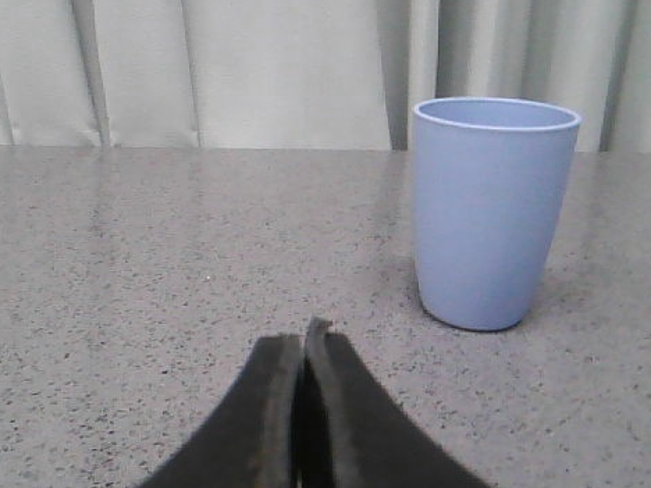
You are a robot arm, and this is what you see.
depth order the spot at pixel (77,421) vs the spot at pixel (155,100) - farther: The spot at pixel (155,100).
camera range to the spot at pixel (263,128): 0.68 m.
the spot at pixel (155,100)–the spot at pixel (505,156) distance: 0.44 m.
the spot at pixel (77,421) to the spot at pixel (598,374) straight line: 0.22 m.
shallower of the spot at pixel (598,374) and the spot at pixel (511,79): The spot at pixel (598,374).
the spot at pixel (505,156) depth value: 0.30 m.
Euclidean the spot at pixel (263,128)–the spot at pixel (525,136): 0.42 m.
